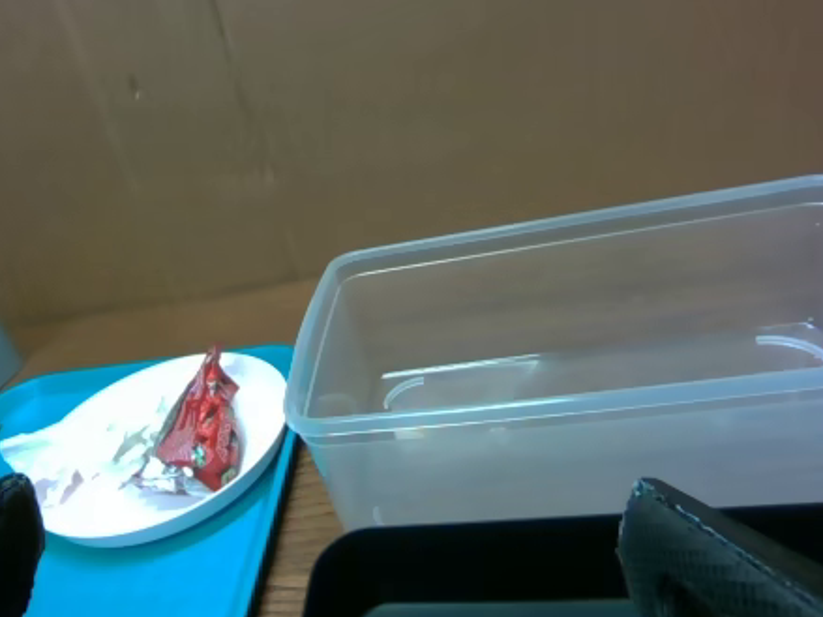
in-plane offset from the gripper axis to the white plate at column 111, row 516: Left 5.4 in / down 8.5 in.
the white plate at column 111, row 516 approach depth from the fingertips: 8.3 in.
